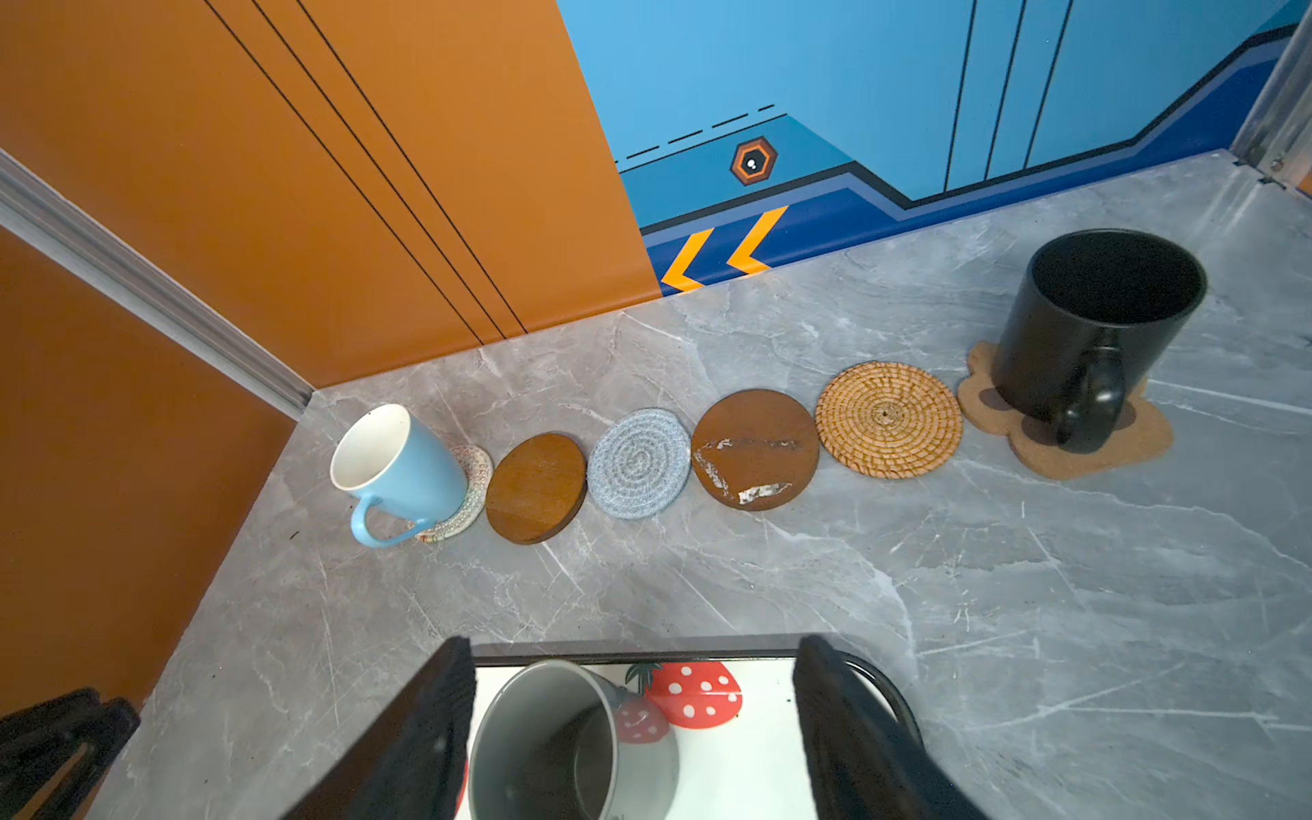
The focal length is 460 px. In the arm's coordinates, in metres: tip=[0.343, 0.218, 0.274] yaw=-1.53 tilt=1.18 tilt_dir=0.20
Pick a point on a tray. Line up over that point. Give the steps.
Tray: pixel (735, 724)
Going straight down, the gripper lands at: (783, 749)
Error right in the image ≈ -0.027 m
Error up in the image ≈ 0.013 m
Image right, in the arm's axes = (cos(yaw), sin(yaw)) = (cos(-1.53), sin(-1.53)) = (0.041, -0.999)
Image up, in the arm's axes = (-sin(yaw), cos(yaw)) = (0.999, 0.041)
Move = error right * image right + error up * image up = -0.027 * (0.041, -0.999) + 0.013 * (0.999, 0.041) = (0.012, 0.028) m
Goal = tip + move = (0.343, 0.218) + (0.012, 0.028) = (0.355, 0.246) m
Distance to move = sqrt(0.012^2 + 0.028^2) = 0.030 m
Lined up before moving (within 0.02 m)? 0.030 >= 0.02, so no
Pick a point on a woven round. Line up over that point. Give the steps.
Woven round: pixel (885, 411)
Going straight down, the gripper lands at: (783, 749)
Error right in the image ≈ 0.127 m
Error up in the image ≈ 0.210 m
Image right, in the arm's axes = (cos(yaw), sin(yaw)) = (cos(-1.53), sin(-1.53)) = (0.041, -0.999)
Image up, in the arm's axes = (-sin(yaw), cos(yaw)) = (0.999, 0.041)
Move = error right * image right + error up * image up = 0.127 * (0.041, -0.999) + 0.210 * (0.999, 0.041) = (0.215, -0.118) m
Goal = tip + move = (0.343, 0.218) + (0.215, -0.118) = (0.558, 0.100) m
Distance to move = sqrt(0.215^2 + (-0.118)^2) = 0.245 m
Lined up before moving (within 0.02 m)? 0.245 >= 0.02, so no
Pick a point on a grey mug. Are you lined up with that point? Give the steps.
Grey mug: pixel (576, 749)
Going straight down, the gripper lands at: (783, 749)
Error right in the image ≈ -0.135 m
Error up in the image ≈ 0.004 m
Image right, in the arm's axes = (cos(yaw), sin(yaw)) = (cos(-1.53), sin(-1.53)) = (0.041, -0.999)
Image up, in the arm's axes = (-sin(yaw), cos(yaw)) = (0.999, 0.041)
Move = error right * image right + error up * image up = -0.135 * (0.041, -0.999) + 0.004 * (0.999, 0.041) = (-0.002, 0.135) m
Goal = tip + move = (0.343, 0.218) + (-0.002, 0.135) = (0.341, 0.353) m
Distance to move = sqrt((-0.002)^2 + 0.135^2) = 0.135 m
Lined up (within 0.02 m)? 0.135 >= 0.02, so no
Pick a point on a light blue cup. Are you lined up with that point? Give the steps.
Light blue cup: pixel (393, 465)
Going straight down, the gripper lands at: (783, 749)
Error right in the image ≈ -0.276 m
Error up in the image ≈ 0.188 m
Image right, in the arm's axes = (cos(yaw), sin(yaw)) = (cos(-1.53), sin(-1.53)) = (0.041, -0.999)
Image up, in the arm's axes = (-sin(yaw), cos(yaw)) = (0.999, 0.041)
Move = error right * image right + error up * image up = -0.276 * (0.041, -0.999) + 0.188 * (0.999, 0.041) = (0.176, 0.283) m
Goal = tip + move = (0.343, 0.218) + (0.176, 0.283) = (0.519, 0.501) m
Distance to move = sqrt(0.176^2 + 0.283^2) = 0.333 m
Lined up (within 0.02 m)? 0.333 >= 0.02, so no
